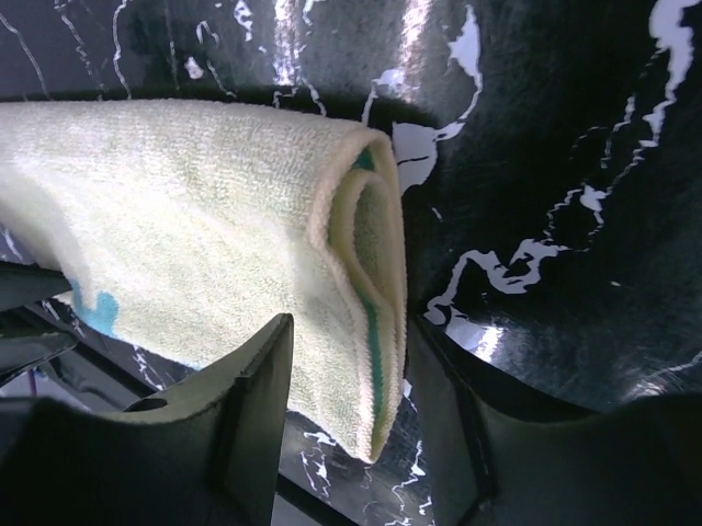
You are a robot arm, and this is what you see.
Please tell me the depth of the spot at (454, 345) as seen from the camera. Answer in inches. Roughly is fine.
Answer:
4 inches
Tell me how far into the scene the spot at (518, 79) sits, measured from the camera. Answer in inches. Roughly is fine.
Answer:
4 inches
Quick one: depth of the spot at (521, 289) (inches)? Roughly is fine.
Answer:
5 inches
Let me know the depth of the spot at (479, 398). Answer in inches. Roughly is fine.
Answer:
3 inches
